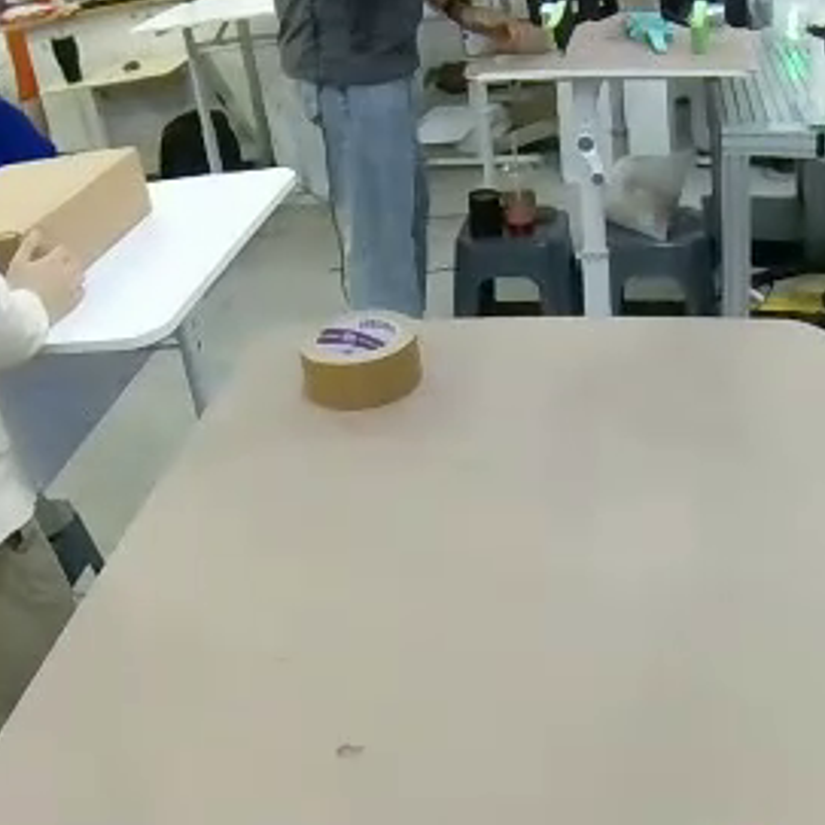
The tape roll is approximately 10.4 cm in width.
